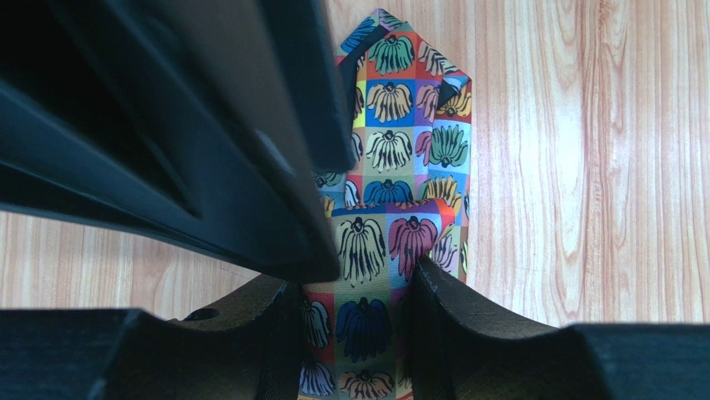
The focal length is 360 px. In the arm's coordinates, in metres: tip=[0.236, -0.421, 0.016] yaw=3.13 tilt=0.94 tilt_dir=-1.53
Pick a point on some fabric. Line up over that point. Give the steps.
Fabric: pixel (395, 203)
Spot straight below the gripper: (358, 249)
Offset right in the image ≈ 0.015 m
Offset up in the image ≈ 0.018 m
Image right, in the arm's axes = (cos(yaw), sin(yaw)) = (cos(3.13), sin(3.13)) = (-1.000, 0.012)
Image up, in the arm's axes = (-sin(yaw), cos(yaw)) = (-0.012, -1.000)
Move = offset right × image right + offset up × image up = 0.015 × (-1.000, 0.012) + 0.018 × (-0.012, -1.000) = (-0.015, -0.018) m
Goal = tip + move = (0.236, -0.421) + (-0.015, -0.018) = (0.221, -0.439) m
Length of the move = √((-0.015)² + (-0.018)²) = 0.023 m
Lined up before moving (within 0.02 m)? 0.023 ≥ 0.02, so no
